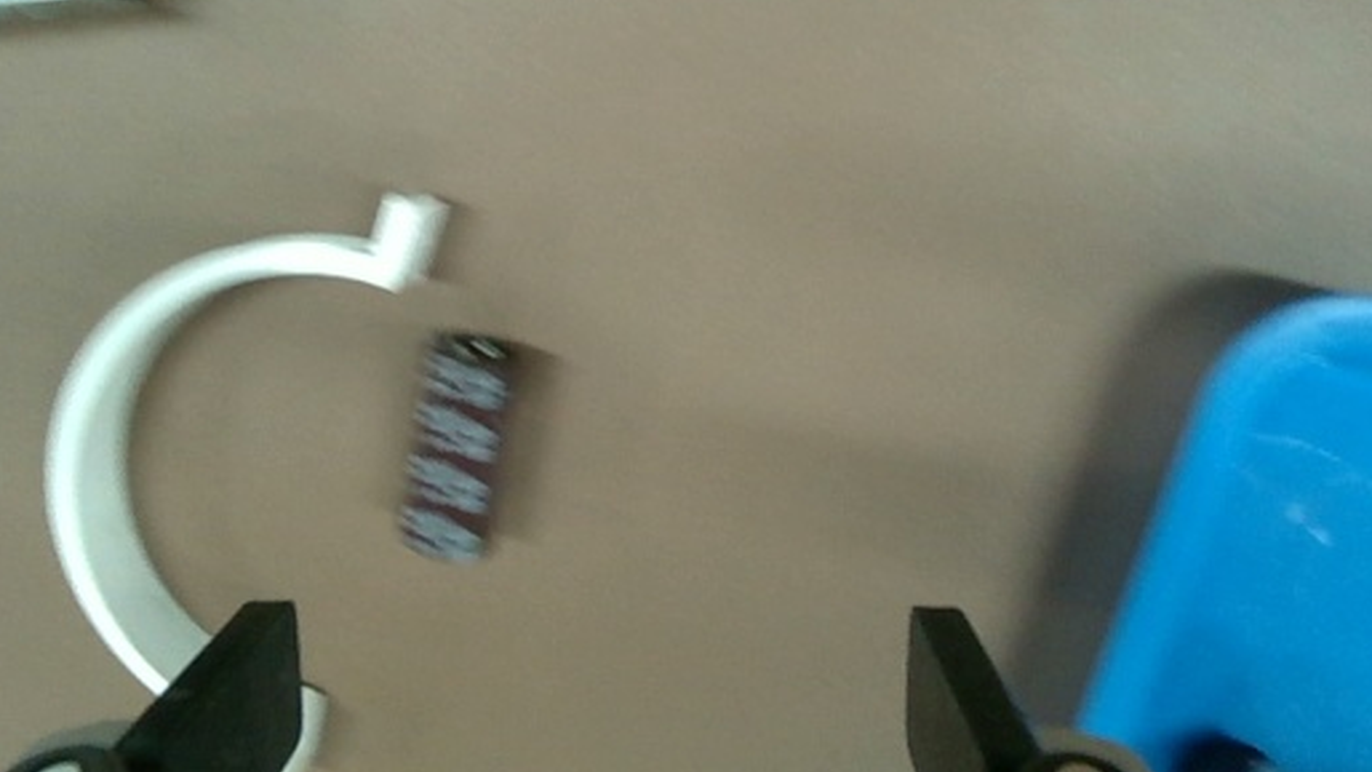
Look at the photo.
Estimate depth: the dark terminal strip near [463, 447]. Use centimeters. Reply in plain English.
The distance between the lens and the dark terminal strip near [463, 447] is 29.4 cm.
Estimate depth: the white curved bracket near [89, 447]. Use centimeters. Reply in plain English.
The distance between the lens and the white curved bracket near [89, 447] is 31.4 cm.
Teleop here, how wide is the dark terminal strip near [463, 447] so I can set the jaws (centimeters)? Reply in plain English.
The estimated width of the dark terminal strip near [463, 447] is 2.5 cm.
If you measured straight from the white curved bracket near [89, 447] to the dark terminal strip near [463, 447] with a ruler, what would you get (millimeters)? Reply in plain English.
Going straight from the white curved bracket near [89, 447] to the dark terminal strip near [463, 447] covers 120 mm.
